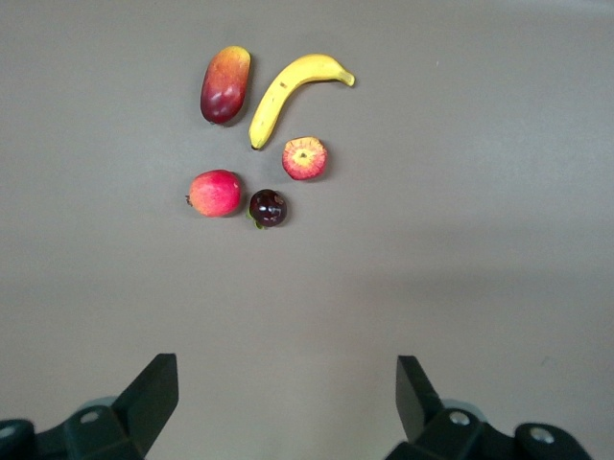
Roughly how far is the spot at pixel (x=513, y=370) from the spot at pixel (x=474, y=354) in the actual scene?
7.3 centimetres

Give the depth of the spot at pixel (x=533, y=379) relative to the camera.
63.3 centimetres

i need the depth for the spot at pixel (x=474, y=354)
63.4 centimetres

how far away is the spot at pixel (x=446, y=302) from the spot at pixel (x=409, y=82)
36.5 centimetres

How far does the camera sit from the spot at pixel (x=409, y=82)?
58.7 centimetres

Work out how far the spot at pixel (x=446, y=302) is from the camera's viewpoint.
62.7 centimetres

